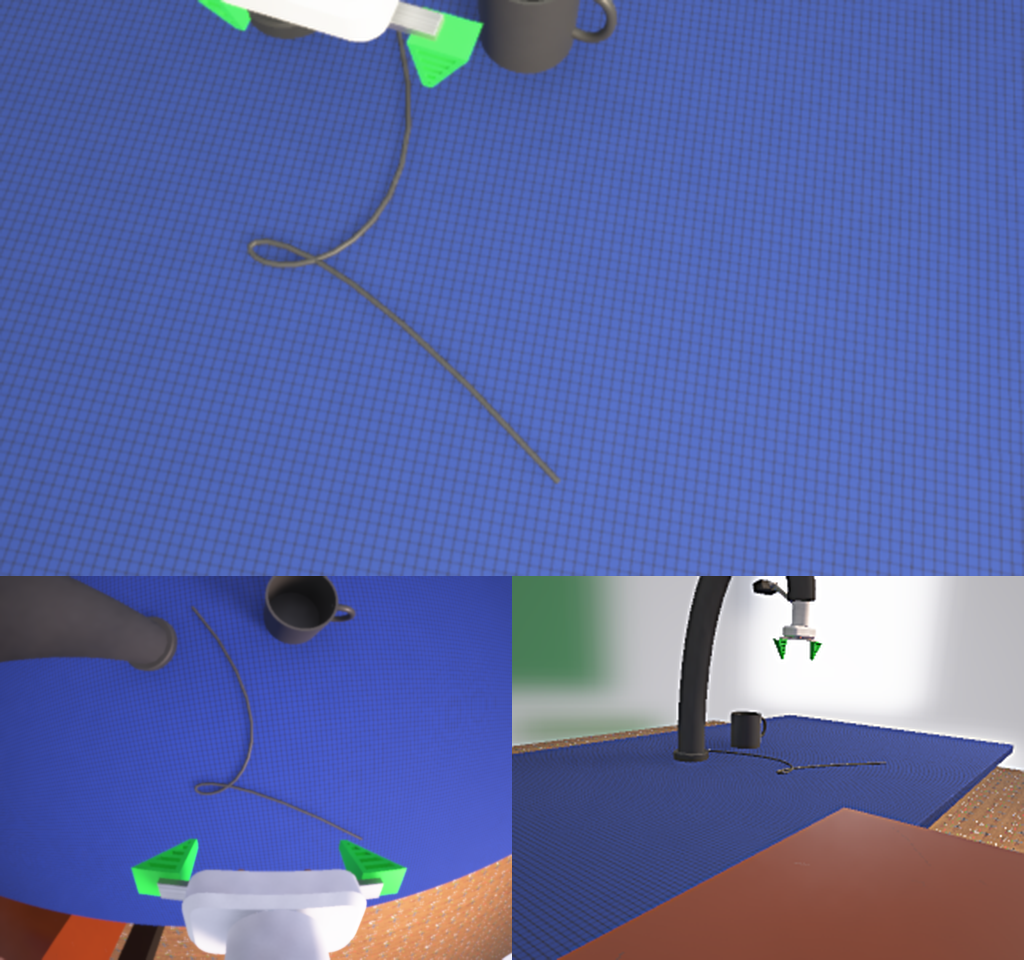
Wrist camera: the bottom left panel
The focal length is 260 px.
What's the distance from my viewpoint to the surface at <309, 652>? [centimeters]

38.1

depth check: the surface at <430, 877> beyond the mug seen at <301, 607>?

yes

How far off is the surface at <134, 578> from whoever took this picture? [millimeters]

338

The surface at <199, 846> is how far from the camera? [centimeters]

48.0

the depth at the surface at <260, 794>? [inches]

17.4

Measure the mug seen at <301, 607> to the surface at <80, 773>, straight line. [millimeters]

497

